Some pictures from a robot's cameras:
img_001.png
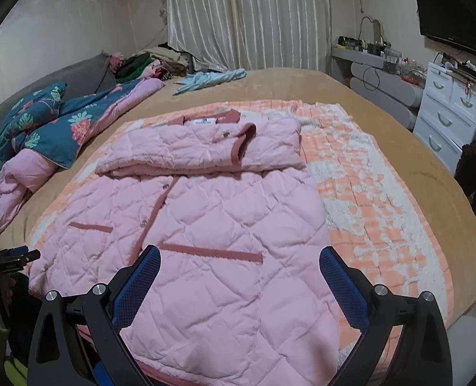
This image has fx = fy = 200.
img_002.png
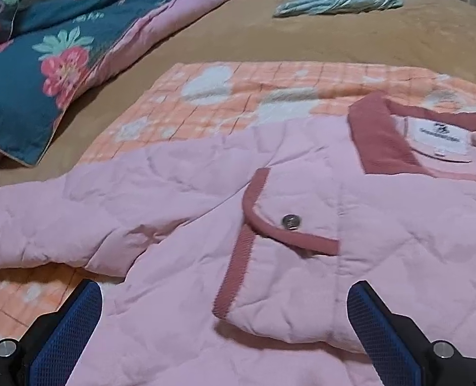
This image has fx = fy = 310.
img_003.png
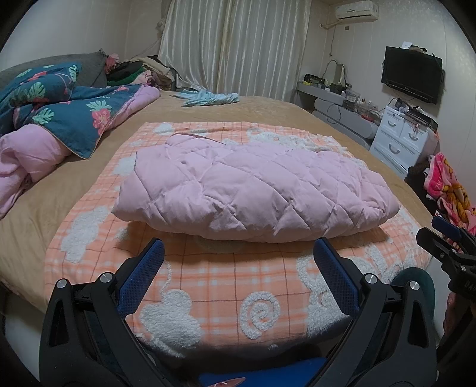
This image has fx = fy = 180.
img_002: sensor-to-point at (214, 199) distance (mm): 286
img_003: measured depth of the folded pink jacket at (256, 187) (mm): 272
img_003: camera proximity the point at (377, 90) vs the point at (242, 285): point at (242, 285)
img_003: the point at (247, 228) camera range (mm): 254
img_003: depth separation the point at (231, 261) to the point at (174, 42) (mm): 1654
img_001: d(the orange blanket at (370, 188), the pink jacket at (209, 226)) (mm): 306
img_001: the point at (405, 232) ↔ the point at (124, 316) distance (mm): 375
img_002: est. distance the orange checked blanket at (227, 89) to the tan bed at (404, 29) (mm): 551
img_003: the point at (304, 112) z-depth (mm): 1423
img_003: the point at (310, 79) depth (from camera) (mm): 2511
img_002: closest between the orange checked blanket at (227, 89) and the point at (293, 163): point at (293, 163)
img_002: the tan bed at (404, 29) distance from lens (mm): 650
